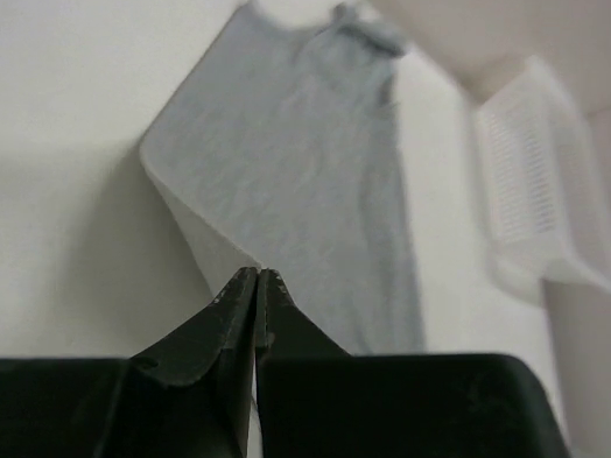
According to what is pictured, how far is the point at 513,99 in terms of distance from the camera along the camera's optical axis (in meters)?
0.738

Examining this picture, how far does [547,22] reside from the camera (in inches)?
26.87

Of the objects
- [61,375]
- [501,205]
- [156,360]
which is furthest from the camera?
[501,205]

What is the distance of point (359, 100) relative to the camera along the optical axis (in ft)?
1.804

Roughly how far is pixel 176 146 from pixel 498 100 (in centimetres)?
60.5

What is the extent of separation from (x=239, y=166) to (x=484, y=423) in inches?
14.59

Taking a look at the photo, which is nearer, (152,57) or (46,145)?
(46,145)

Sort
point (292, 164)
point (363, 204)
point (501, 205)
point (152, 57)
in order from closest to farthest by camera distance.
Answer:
point (152, 57)
point (292, 164)
point (363, 204)
point (501, 205)

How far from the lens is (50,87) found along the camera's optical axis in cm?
28.9

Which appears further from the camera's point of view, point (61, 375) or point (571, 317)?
point (571, 317)

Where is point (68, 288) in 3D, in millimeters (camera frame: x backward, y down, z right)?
(-266, 36, -145)

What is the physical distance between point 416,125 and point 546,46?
274 millimetres

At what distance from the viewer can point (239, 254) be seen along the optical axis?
0.364 metres

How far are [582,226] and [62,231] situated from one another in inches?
33.15

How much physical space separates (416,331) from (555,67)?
537 millimetres

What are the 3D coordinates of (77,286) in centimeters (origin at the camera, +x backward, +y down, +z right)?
(-27.0, 3.5, -14.1)

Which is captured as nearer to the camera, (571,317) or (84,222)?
(84,222)

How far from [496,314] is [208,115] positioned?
498 millimetres

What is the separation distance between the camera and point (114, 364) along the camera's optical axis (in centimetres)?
3.3

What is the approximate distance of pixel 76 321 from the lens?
0.869 feet

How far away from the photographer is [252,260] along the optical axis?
1.220 ft

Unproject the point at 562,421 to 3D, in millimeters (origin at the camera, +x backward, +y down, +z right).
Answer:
(-751, 307, 409)

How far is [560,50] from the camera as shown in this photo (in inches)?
28.87
